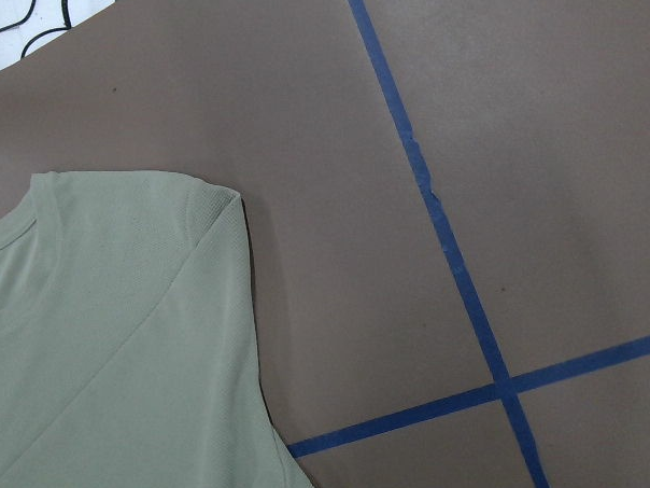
Prompt: Which is closer: the surface at (557, 195), the surface at (119, 362)?
Response: the surface at (557, 195)

Prompt: Which is closer: the surface at (135, 290), the surface at (615, 102)?
Response: the surface at (615, 102)

Prompt: Which is closer: the surface at (3, 325), the surface at (634, 454)?
Response: the surface at (634, 454)

Prompt: How far into the scene is the surface at (400, 339), counting from the camera? A rough figure will do.
Response: 33 cm

Prompt: Find the real distance, not the image one, between the surface at (557, 195) and the surface at (119, 362). A rough figure will do.
Response: 34 cm

